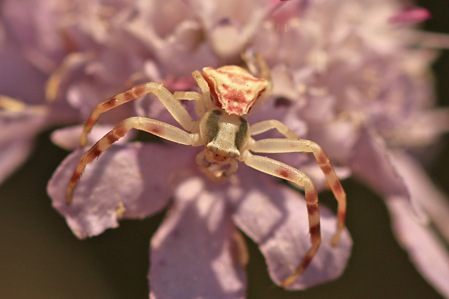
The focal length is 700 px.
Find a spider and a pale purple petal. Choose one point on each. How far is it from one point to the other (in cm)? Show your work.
Spider: at (225, 136), depth ≈ 3.3 cm
Pale purple petal: at (115, 186), depth ≈ 3.4 cm
Difference across the image ≈ 0.6 cm
Depth difference = 3.4 − 3.3 = 0.1 cm
Straight-line distance = √(difference across the image² + depth difference²) = √(0.6² + 0.1²) = 0.6 cm
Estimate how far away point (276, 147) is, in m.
0.034
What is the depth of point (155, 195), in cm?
3.5
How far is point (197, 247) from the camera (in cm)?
3.4
